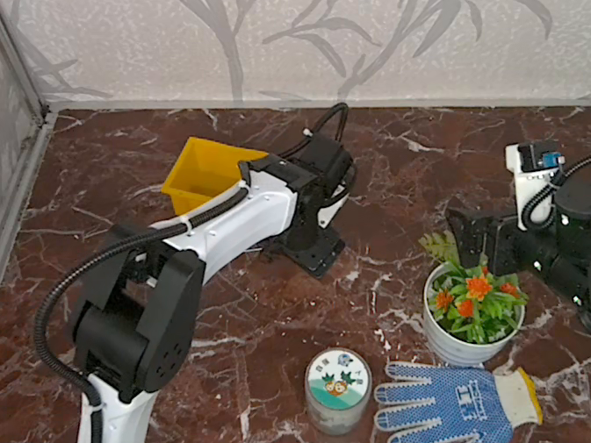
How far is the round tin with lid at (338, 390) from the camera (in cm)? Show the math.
Endpoints: (338, 346), (338, 434)
Actual size ≈ 11.0 cm
Size in the image = 434 - 346 = 88 px
Focal length ≈ 650 px
Distance = focal length × actual size / size in the image = 650 × 11.0 / 88 = 81.2 cm
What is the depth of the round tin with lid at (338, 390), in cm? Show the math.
Endpoints: (304, 390), (371, 390)
Actual size ≈ 8.4 cm
Size in the image = 371 - 304 = 67 px
Distance = focal length × actual size / size in the image = 650 × 8.4 / 67 = 81.5 cm
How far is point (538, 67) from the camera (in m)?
1.224
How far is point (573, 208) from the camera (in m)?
0.575
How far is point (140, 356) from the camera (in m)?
0.533
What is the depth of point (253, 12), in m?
1.120
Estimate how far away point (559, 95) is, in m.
1.281
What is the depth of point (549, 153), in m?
0.659
